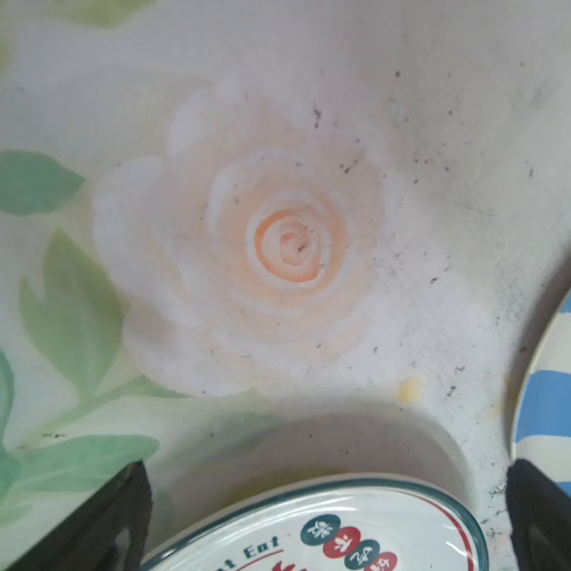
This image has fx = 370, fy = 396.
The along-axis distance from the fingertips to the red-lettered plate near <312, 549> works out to 0.033 meters.
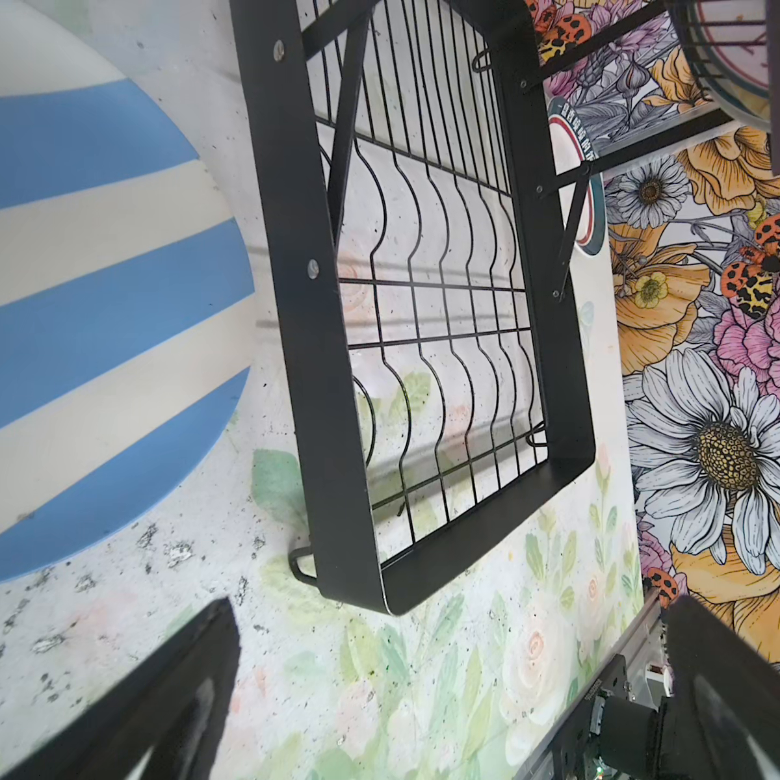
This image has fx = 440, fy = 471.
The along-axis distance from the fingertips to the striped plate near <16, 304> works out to 0.097 meters.
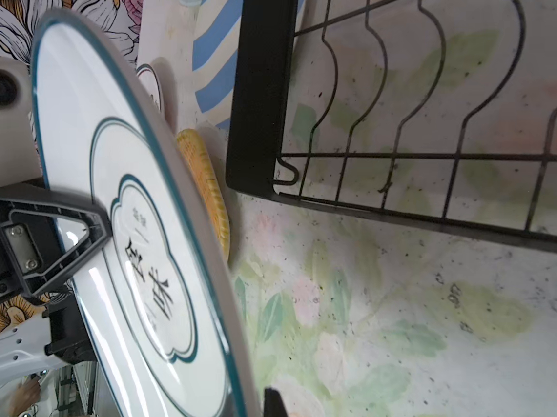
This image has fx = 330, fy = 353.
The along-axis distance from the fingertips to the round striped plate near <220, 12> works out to 0.393 meters.
